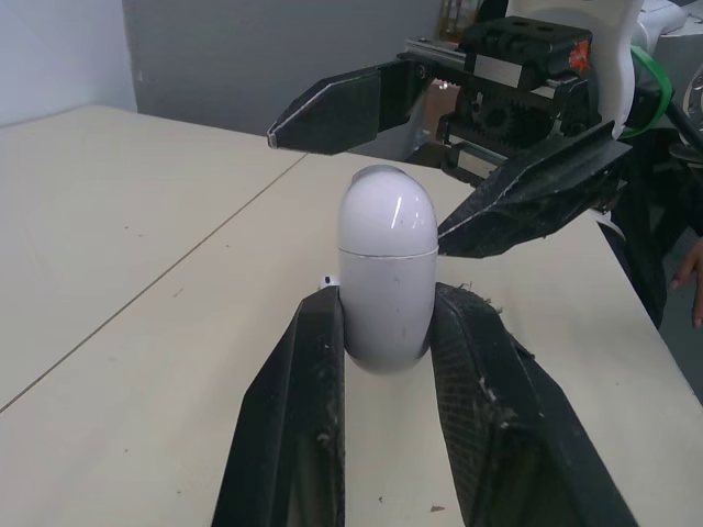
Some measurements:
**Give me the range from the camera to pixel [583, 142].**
12.3 centimeters or so.

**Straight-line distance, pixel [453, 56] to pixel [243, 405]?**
My estimate is 13.9 centimeters.

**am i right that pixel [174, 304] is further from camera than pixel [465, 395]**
yes

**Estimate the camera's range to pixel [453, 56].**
Around 15.2 centimeters.

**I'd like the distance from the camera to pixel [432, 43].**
It's 16.6 centimeters away.

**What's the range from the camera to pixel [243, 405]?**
Depth: 6.4 centimeters.

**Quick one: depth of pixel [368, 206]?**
Roughly 8.2 centimeters from the viewpoint.

